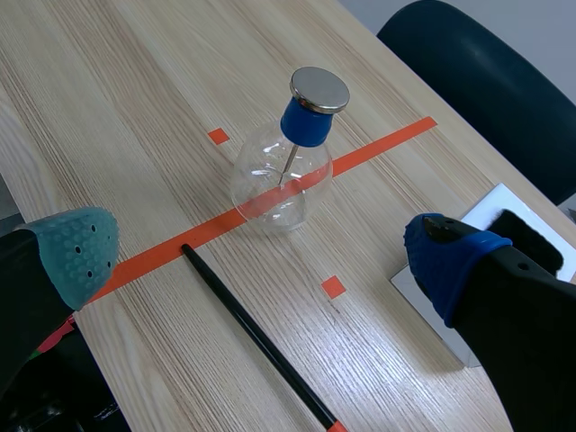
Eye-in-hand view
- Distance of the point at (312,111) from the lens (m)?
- Its depth is about 0.261 m.
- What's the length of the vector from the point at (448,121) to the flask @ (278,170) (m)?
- They're about 0.382 m apart.
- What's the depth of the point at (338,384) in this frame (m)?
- Estimated at 0.309 m.
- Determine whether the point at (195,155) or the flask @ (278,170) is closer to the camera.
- The closer one is the flask @ (278,170).
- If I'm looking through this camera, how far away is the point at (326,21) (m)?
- It's 0.608 m away.
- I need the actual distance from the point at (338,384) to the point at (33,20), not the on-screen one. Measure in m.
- Just about 0.539 m.
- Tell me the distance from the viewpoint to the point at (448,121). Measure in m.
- I'd say 0.558 m.
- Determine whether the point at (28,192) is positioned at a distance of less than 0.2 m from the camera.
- No
